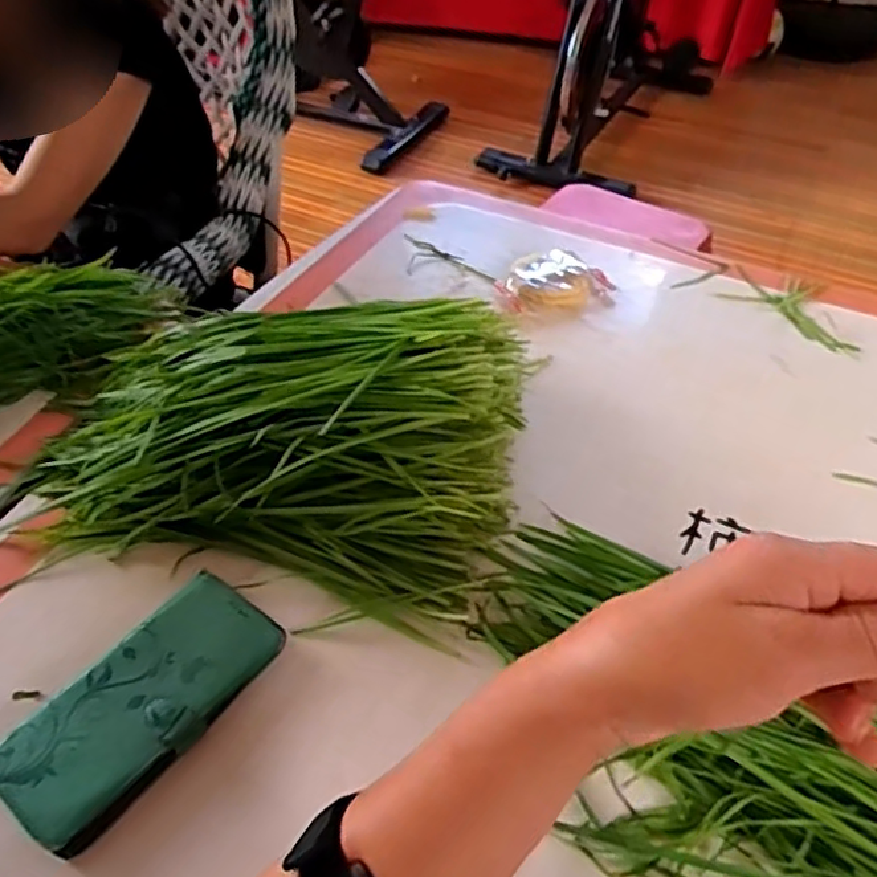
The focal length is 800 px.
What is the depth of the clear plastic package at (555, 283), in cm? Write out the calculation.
Endpoints: (496, 286), (613, 284)
True span ≈ 11.1 cm
Span in pixels = sqrt((613 - 496)^2 + (286 - 284)^2) = 117 px
Distance from the camera = focal length * true span / span in pixels = 800 * 11.1 / 117 = 75.9 cm
